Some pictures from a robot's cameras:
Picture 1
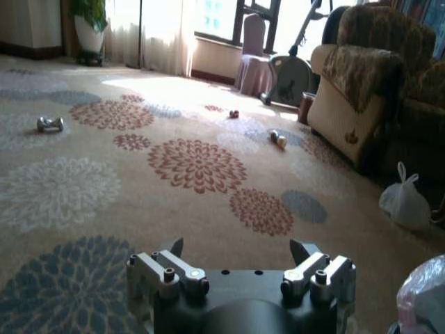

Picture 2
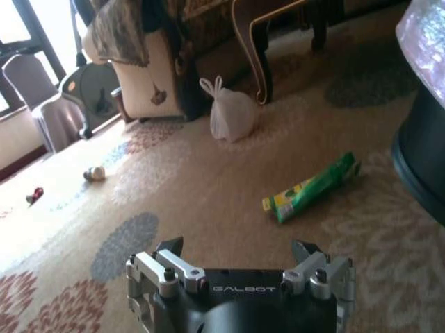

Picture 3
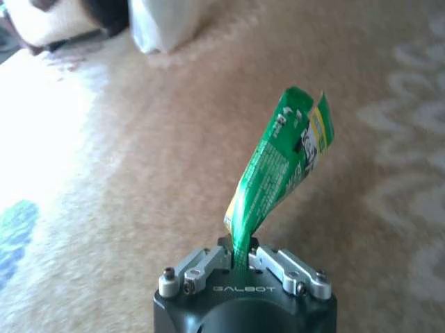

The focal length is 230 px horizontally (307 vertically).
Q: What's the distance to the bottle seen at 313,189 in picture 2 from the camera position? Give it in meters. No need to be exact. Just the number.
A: 0.55
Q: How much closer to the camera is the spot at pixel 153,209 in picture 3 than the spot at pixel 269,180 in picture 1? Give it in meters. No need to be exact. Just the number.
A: 1.02
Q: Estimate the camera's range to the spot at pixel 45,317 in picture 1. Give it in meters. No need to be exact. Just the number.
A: 0.53
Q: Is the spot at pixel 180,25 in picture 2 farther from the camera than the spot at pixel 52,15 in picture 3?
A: yep
